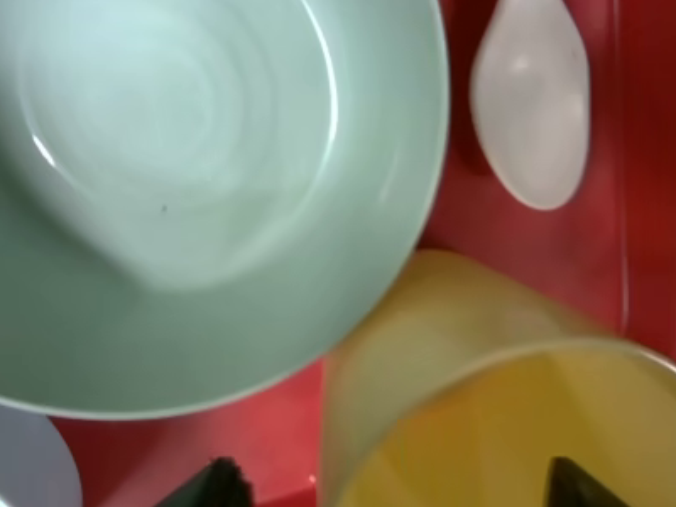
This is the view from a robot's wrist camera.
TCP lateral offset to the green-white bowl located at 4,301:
82 millimetres left
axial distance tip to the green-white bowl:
31 millimetres
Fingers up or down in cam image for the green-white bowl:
Up
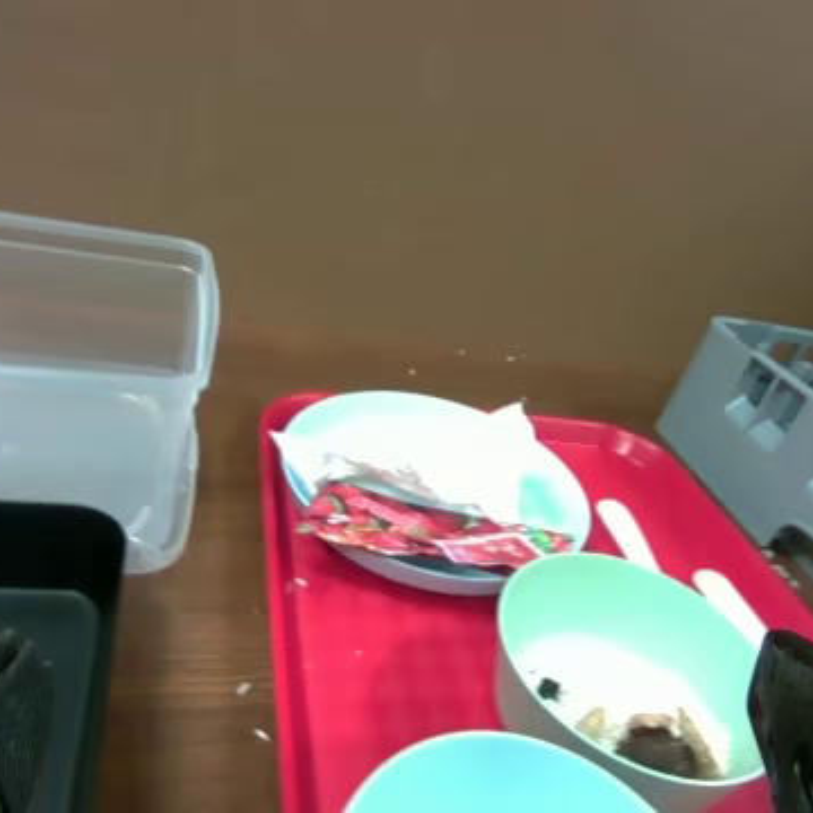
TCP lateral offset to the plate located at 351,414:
33 millimetres left
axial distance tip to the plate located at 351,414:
359 millimetres
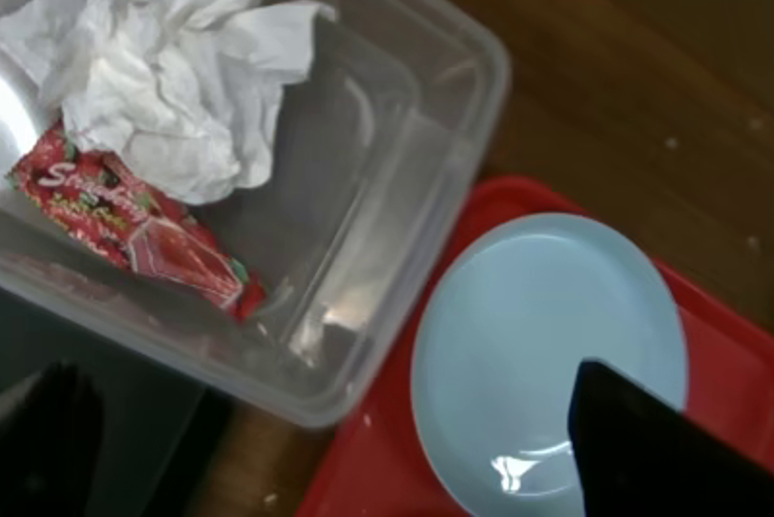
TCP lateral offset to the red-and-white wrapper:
110 millimetres left
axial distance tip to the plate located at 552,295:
236 millimetres
